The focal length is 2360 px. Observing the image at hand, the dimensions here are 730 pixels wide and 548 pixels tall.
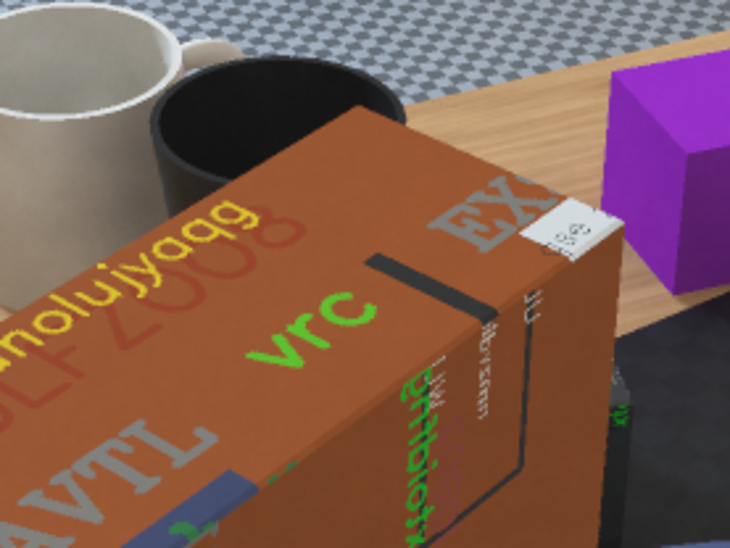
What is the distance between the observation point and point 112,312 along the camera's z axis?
34.6cm

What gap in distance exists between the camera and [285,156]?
0.382m

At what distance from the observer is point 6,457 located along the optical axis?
0.319 meters

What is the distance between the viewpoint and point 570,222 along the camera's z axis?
0.367 metres

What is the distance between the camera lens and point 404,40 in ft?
7.345

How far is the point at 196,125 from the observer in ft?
2.656

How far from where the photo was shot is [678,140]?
83.1 cm

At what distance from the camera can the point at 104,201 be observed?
2.694ft

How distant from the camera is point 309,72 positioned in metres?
0.814
